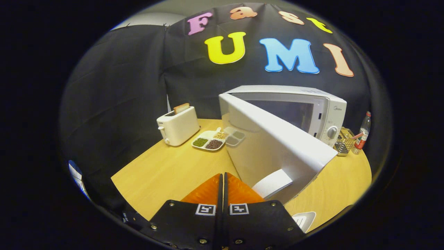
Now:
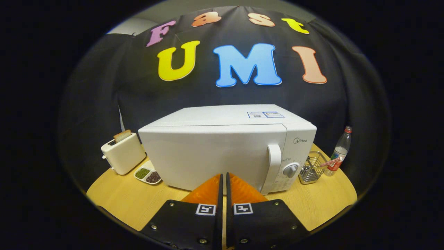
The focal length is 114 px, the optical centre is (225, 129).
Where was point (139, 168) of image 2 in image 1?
[196, 138]
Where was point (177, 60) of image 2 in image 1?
[227, 47]
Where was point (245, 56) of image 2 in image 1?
[288, 48]
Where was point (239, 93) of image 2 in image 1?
[286, 78]
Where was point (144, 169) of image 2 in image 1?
[201, 139]
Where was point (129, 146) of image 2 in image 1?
[188, 118]
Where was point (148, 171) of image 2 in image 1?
[206, 140]
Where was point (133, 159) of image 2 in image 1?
[188, 131]
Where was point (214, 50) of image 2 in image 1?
[260, 41]
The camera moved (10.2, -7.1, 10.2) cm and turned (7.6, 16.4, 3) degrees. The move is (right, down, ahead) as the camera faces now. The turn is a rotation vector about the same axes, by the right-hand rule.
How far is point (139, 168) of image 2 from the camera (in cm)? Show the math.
Match in image 1: (196, 138)
Lens distortion: too large to triangulate
Depth by eye: about 39.0 cm
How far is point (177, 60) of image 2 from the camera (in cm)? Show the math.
Match in image 1: (227, 47)
Lens distortion: too large to triangulate
Depth by eye: about 53.1 cm
